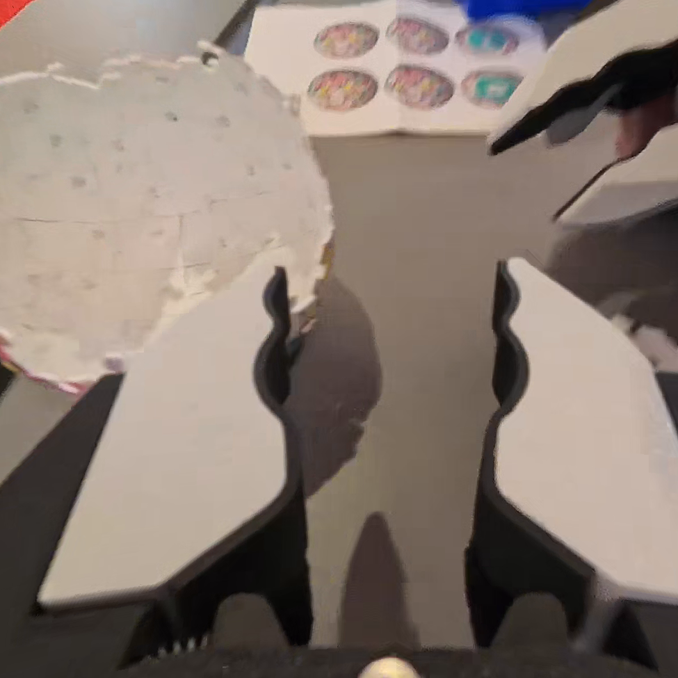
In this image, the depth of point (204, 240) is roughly 24.8 centimetres.
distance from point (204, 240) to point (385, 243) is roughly 9.3 centimetres
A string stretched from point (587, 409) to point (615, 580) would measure 2.7 centimetres.
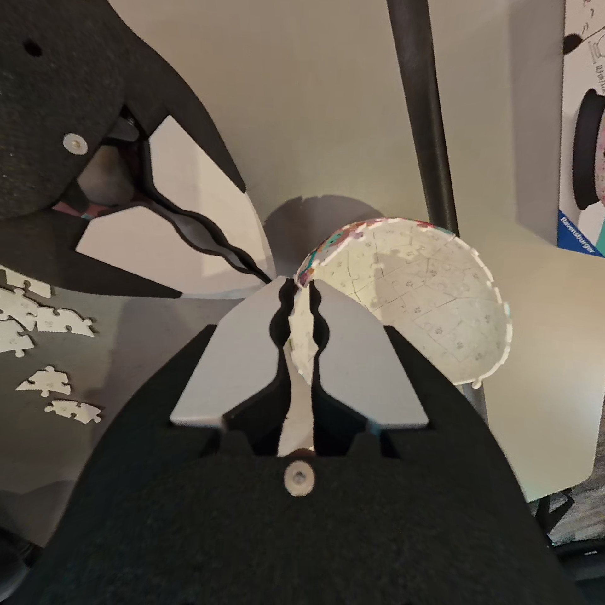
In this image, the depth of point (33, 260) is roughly 8.4 centimetres.
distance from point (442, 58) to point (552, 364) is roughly 34.0 centimetres
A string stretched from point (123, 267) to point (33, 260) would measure 2.5 centimetres.
